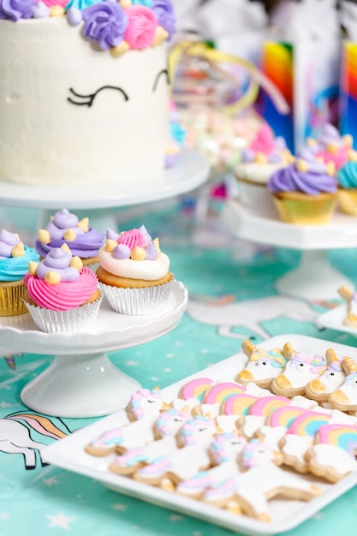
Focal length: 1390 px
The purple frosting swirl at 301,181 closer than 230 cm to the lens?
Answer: Yes.
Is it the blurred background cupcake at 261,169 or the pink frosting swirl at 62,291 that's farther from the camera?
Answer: Farther: the blurred background cupcake
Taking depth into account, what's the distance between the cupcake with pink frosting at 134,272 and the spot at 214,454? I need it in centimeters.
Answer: The distance is about 21.6 cm.
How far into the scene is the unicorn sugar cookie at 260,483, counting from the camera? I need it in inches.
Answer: Looks like 40.2 in.
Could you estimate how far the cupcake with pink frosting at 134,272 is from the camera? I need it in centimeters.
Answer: 120.9 cm.
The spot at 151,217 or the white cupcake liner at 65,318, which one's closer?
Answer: The white cupcake liner at 65,318.
